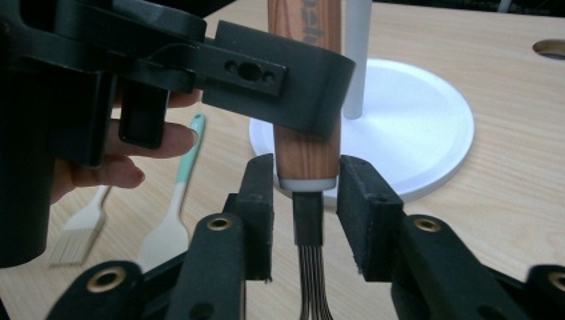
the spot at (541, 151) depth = 23.5 cm
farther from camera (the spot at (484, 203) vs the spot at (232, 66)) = the spot at (484, 203)
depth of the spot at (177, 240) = 23.0 cm
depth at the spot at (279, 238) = 21.9 cm
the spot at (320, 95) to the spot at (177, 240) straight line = 19.3 cm
